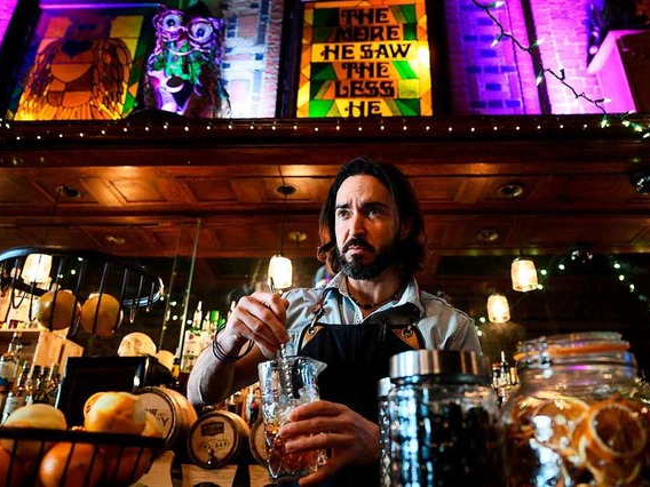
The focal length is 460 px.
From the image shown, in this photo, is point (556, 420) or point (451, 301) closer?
point (556, 420)

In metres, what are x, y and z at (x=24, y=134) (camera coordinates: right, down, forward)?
(-2.49, -0.90, 3.88)

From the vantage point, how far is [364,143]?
148 inches

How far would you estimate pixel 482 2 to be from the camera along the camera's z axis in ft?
17.5

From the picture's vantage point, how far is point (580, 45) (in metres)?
4.81

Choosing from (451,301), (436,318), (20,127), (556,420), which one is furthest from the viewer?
(451,301)

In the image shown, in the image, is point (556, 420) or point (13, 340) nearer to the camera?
point (556, 420)

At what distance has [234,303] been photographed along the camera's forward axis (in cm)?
473

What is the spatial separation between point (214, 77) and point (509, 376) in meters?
4.22

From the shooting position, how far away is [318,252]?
6.91 feet

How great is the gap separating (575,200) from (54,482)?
14.3 feet

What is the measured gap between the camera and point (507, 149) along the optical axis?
3.63 m

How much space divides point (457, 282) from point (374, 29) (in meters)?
3.11

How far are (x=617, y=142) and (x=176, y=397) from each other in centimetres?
357

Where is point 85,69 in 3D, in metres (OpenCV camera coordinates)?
(-2.61, -1.90, 5.08)

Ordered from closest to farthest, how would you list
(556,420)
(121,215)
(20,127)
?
(556,420) < (20,127) < (121,215)

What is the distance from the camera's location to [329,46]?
16.0ft

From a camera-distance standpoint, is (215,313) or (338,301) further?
(215,313)

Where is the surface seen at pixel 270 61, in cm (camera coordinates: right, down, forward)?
(-59, -199, 503)

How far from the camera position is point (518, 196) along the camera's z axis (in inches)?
158

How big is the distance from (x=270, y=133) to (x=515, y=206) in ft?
7.51

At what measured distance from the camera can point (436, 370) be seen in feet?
1.98

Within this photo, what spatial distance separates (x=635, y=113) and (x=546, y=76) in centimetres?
131
